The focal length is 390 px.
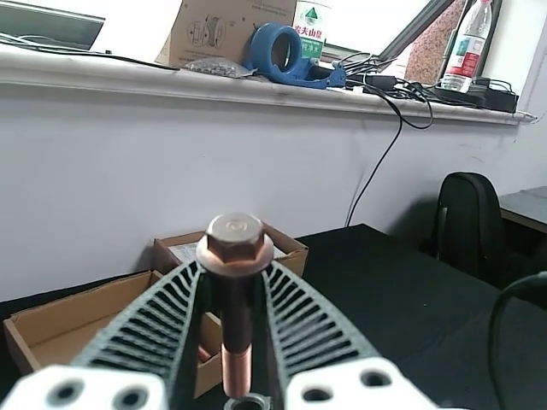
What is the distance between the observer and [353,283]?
2.128 feet

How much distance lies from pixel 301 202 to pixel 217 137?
24.4cm

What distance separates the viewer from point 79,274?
1.578 feet

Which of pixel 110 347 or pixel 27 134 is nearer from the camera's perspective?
pixel 110 347

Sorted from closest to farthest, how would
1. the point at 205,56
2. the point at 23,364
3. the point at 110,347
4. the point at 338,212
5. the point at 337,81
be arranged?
the point at 110,347
the point at 23,364
the point at 205,56
the point at 337,81
the point at 338,212

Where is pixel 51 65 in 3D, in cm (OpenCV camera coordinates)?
(-19.6, -12.4, 35.9)

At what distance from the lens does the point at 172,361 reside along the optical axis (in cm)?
8.2

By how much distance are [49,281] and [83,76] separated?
240 millimetres

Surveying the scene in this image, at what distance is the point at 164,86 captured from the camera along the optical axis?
0.442 meters

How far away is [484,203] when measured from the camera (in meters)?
0.917

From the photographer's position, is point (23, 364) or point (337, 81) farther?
point (337, 81)

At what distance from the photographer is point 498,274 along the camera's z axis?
966 millimetres

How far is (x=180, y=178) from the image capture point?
534 mm

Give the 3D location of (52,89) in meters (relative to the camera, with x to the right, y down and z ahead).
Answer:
(-0.210, -0.109, 0.385)

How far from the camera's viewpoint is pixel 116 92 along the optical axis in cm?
42.9

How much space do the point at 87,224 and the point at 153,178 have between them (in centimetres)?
9.6

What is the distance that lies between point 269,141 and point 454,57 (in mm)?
670
